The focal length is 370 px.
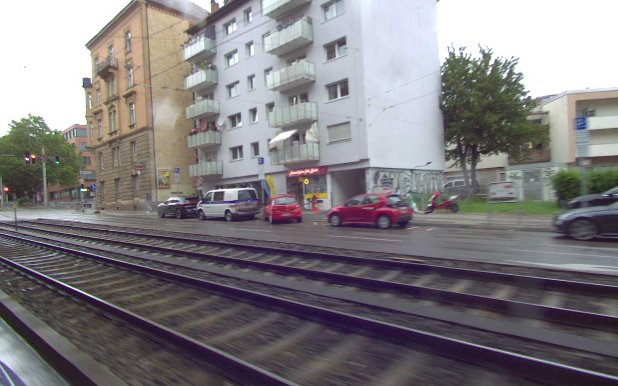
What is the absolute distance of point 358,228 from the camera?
16251 millimetres

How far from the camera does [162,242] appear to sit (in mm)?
19005

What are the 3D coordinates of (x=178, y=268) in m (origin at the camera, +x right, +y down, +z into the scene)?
(-4.06, 2.30, 11.55)

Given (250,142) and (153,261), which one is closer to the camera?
(153,261)

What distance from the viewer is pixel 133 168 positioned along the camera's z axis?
38052 mm

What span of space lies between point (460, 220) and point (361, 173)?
6.59m

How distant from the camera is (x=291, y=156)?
2564 centimetres

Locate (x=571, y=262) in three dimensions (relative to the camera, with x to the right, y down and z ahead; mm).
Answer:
(6631, 1698, 9479)

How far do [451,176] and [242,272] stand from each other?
4163 centimetres

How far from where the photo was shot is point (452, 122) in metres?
32.3

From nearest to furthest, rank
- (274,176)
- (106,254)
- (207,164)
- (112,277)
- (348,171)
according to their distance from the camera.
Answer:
(112,277) < (106,254) < (348,171) < (274,176) < (207,164)

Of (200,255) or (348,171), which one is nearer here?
(200,255)

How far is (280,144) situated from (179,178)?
16.2 metres

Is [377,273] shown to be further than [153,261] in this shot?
No

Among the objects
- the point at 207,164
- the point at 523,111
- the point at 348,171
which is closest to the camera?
the point at 348,171

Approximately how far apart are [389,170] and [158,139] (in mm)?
23286

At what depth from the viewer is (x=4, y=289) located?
915 centimetres

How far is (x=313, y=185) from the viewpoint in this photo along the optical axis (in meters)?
27.0

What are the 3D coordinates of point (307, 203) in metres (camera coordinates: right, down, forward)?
(-0.15, 0.74, 27.13)

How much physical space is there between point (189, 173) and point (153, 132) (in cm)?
528

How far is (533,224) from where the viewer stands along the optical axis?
17260 millimetres

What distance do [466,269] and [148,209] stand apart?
3074 centimetres

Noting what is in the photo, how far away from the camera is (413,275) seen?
8.06m
